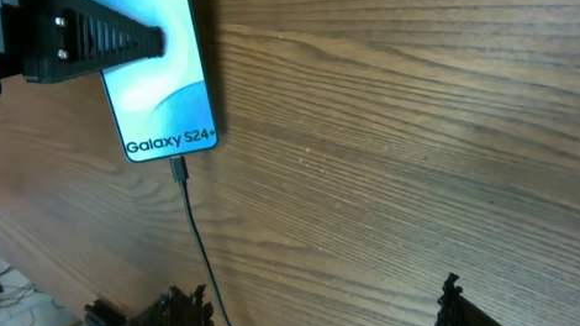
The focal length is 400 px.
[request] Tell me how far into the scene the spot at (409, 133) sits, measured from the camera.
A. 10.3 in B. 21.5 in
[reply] A.
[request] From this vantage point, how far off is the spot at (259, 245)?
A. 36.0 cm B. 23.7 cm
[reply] A.
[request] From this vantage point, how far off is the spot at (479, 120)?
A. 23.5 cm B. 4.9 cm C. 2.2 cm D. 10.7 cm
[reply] A.
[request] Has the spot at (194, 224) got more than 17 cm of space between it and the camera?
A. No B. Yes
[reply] B.
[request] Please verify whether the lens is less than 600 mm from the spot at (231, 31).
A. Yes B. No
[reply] A.
